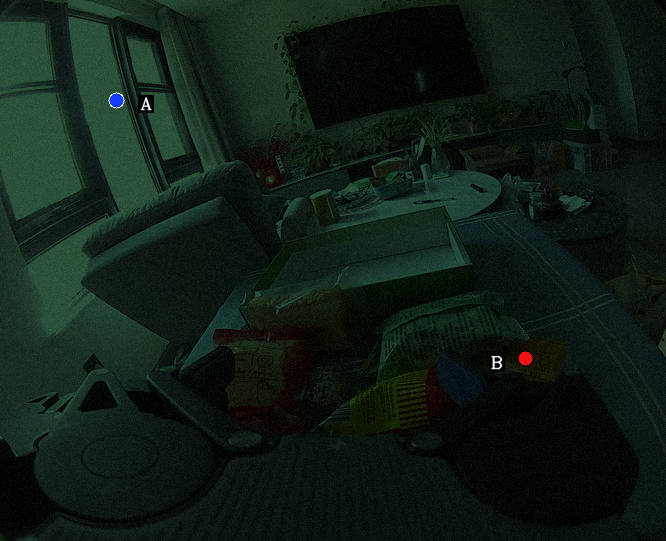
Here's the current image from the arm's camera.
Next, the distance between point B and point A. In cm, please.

223.6

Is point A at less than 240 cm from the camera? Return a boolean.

true

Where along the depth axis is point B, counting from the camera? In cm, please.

20.2

